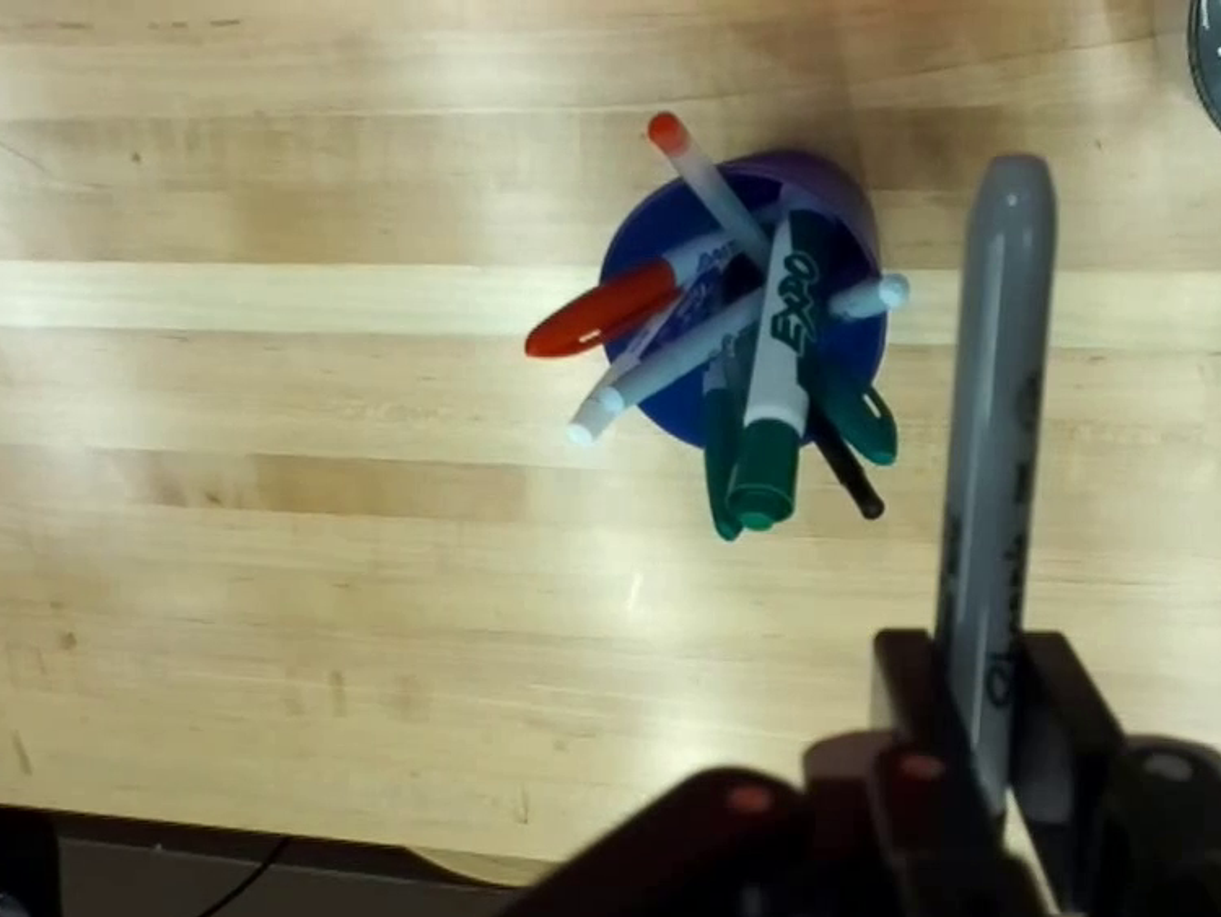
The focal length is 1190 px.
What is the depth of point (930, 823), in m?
0.116
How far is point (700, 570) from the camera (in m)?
0.480
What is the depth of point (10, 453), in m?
0.501
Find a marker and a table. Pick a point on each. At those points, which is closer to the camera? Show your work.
Marker: pixel (1000, 424), depth ~ 15.3 cm
Table: pixel (207, 619), depth ~ 53.2 cm
Compare the depths: 15.3 < 53.2
Closer to the camera: marker
